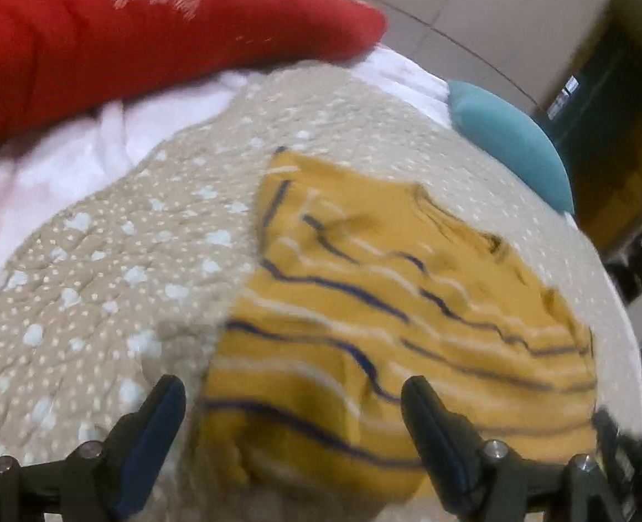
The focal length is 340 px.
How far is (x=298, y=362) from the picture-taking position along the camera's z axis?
0.444ft

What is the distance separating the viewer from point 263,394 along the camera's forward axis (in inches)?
4.89

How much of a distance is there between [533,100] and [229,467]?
2.487 m

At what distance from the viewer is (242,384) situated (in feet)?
0.416

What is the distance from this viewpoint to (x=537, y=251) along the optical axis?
478mm

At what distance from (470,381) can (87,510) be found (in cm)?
22.4

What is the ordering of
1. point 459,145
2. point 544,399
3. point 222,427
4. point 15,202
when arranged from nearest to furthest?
point 222,427 → point 15,202 → point 544,399 → point 459,145

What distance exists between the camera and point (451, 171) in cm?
50.9

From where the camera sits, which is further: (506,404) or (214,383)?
(506,404)

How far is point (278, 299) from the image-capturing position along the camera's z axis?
0.172 m

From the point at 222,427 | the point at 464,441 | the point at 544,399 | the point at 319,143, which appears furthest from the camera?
the point at 319,143

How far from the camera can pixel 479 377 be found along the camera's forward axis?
21.0 centimetres

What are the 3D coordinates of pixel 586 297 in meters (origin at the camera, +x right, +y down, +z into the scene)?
(0.496, 0.055, 0.489)

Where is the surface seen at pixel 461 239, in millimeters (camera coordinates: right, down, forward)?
(152, -25, 344)

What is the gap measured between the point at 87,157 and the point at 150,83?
122 millimetres

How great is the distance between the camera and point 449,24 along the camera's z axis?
1.604 m

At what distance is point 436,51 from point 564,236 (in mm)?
1689

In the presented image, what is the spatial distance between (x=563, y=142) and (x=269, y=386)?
368.6cm

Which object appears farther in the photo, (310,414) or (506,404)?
(506,404)

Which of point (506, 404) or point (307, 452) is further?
point (506, 404)

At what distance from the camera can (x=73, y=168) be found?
208mm

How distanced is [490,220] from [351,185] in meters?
0.277

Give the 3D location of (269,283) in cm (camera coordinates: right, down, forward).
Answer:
(-2.7, 1.2, 18.0)
